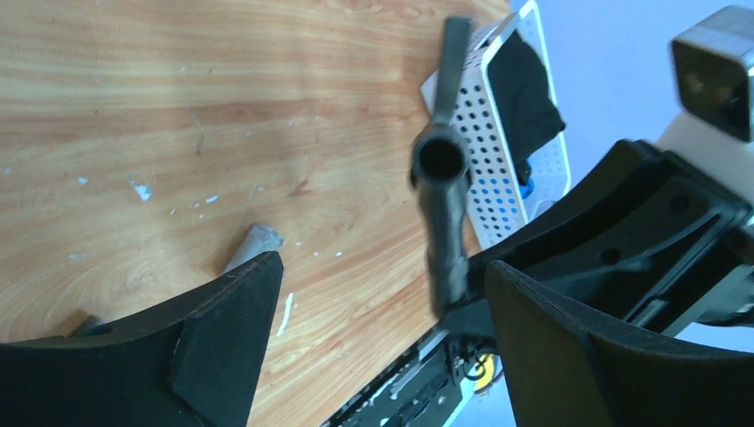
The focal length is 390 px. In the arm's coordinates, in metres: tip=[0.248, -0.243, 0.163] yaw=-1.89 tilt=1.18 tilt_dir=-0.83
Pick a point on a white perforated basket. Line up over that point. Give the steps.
White perforated basket: pixel (501, 211)
Going straight down, the gripper lands at: (200, 252)
Error right in the picture ≈ 0.355 m
Error up in the picture ≈ 0.052 m
Picture right, in the arm's axes = (cos(yaw), sin(yaw)) = (cos(-1.89), sin(-1.89)) = (-0.314, -0.949)
Picture up, in the arm's axes = (-sin(yaw), cos(yaw)) = (0.949, -0.314)
Move = error right × picture right + error up × picture up = 0.355 × (-0.314, -0.949) + 0.052 × (0.949, -0.314) = (-0.062, -0.353) m
Goal = tip + move = (0.248, -0.243) + (-0.062, -0.353) = (0.186, -0.596) m
Distance to move = √((-0.062)² + (-0.353)²) = 0.358 m
Lined up before moving (within 0.02 m)? 0.358 ≥ 0.02, so no
